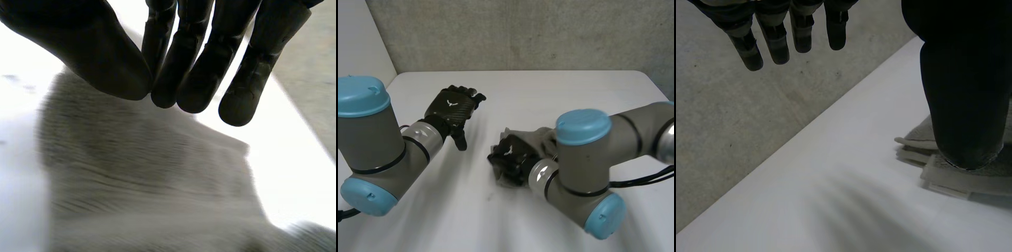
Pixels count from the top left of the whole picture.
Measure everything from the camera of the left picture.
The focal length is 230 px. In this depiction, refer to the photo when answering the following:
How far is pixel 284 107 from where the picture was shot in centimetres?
58.9

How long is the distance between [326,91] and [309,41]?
0.164m

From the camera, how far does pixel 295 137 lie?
499 millimetres

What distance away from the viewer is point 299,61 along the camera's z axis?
697 millimetres

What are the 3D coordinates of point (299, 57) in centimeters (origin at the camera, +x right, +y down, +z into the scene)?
(39.2, -20.5, 69.9)

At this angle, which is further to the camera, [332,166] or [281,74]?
[281,74]

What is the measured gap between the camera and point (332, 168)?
535 millimetres

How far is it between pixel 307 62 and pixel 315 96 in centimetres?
10.4

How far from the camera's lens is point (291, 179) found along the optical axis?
1.181 ft

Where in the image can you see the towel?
[153, 187]

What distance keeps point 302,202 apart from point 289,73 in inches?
19.55

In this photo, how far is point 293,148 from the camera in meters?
0.450

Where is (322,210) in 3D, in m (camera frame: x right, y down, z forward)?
(0.241, 0.132, 0.366)

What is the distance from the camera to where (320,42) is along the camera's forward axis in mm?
657

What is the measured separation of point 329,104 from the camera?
24.27 inches

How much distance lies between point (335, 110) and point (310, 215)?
396mm

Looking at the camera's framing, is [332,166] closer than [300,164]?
No
